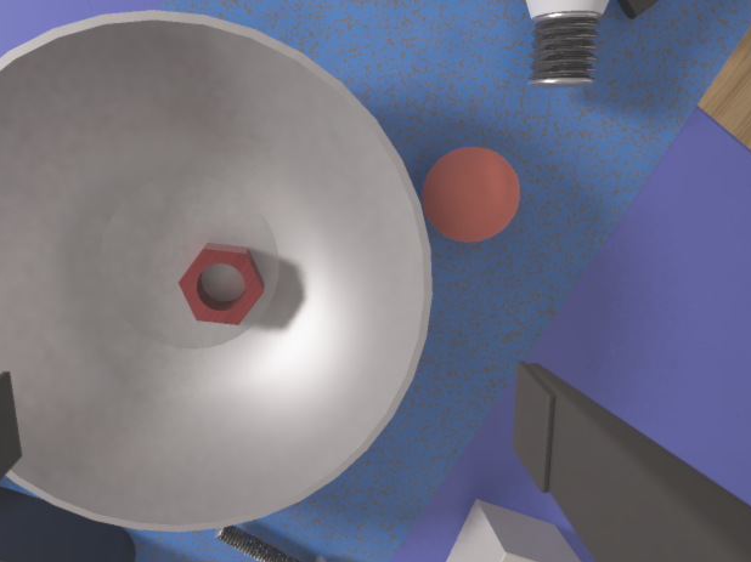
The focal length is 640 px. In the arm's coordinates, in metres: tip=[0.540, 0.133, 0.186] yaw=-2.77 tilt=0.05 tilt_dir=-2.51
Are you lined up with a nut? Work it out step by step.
Nut: pixel (210, 305)
Where the gripper would land: (273, 250)
Gap right in the image ≈ -0.029 m
Gap up in the image ≈ -0.021 m
Image right, in the arm's axes = (cos(yaw), sin(yaw)) = (cos(-2.77), sin(-2.77)) = (-0.932, -0.363)
Image up, in the arm's axes = (-sin(yaw), cos(yaw)) = (0.363, -0.932)
Move = gap right * image right + gap up * image up = -0.029 * (-0.932, -0.363) + (-0.021) * (0.363, -0.932) = (0.019, 0.030) m
New position = tip + move = (0.540, 0.133) + (0.019, 0.030) = (0.559, 0.163) m
Distance to move = sqrt(0.019^2 + 0.030^2) = 0.036 m
Lined up (within 0.02 m)? 0.036 >= 0.02, so no
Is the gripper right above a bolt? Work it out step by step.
Bolt: pixel (278, 557)
Where the gripper would land: (273, 250)
Gap right in the image ≈ -0.003 m
Gap up in the image ≈ -0.151 m
Image right, in the arm's axes = (cos(yaw), sin(yaw)) = (cos(-2.77), sin(-2.77)) = (-0.932, -0.363)
Image up, in the arm's axes = (-sin(yaw), cos(yaw)) = (0.363, -0.932)
Move = gap right * image right + gap up * image up = -0.003 * (-0.932, -0.363) + (-0.151) * (0.363, -0.932) = (-0.052, 0.142) m
New position = tip + move = (0.540, 0.133) + (-0.052, 0.142) = (0.488, 0.275) m
Distance to move = sqrt((-0.052)^2 + 0.142^2) = 0.151 m
Lined up (within 0.02 m)? 0.151 >= 0.02, so no
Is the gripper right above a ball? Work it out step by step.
Ball: pixel (470, 194)
Where the gripper would land: (273, 250)
Gap right in the image ≈ 0.079 m
Gap up in the image ≈ 0.025 m
Image right, in the arm's axes = (cos(yaw), sin(yaw)) = (cos(-2.77), sin(-2.77)) = (-0.932, -0.363)
Image up, in the arm's axes = (-sin(yaw), cos(yaw)) = (0.363, -0.932)
Move = gap right * image right + gap up * image up = 0.079 * (-0.932, -0.363) + 0.025 * (0.363, -0.932) = (-0.065, -0.052) m
New position = tip + move = (0.540, 0.133) + (-0.065, -0.052) = (0.475, 0.081) m
Distance to move = sqrt((-0.065)^2 + (-0.052)^2) = 0.083 m
Lined up (within 0.02 m)? 0.083 >= 0.02, so no
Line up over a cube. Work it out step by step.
Cube: pixel (510, 550)
Where the gripper would land: (273, 250)
Gap right in the image ≈ 0.102 m
Gap up in the image ≈ -0.133 m
Image right, in the arm's axes = (cos(yaw), sin(yaw)) = (cos(-2.77), sin(-2.77)) = (-0.932, -0.363)
Image up, in the arm's axes = (-sin(yaw), cos(yaw)) = (0.363, -0.932)
Move = gap right * image right + gap up * image up = 0.102 * (-0.932, -0.363) + (-0.133) * (0.363, -0.932) = (-0.143, 0.087) m
New position = tip + move = (0.540, 0.133) + (-0.143, 0.087) = (0.397, 0.220) m
Distance to move = sqrt((-0.143)^2 + 0.087^2) = 0.167 m
Lined up to begin with (within 0.02 m)? 0.167 >= 0.02, so no
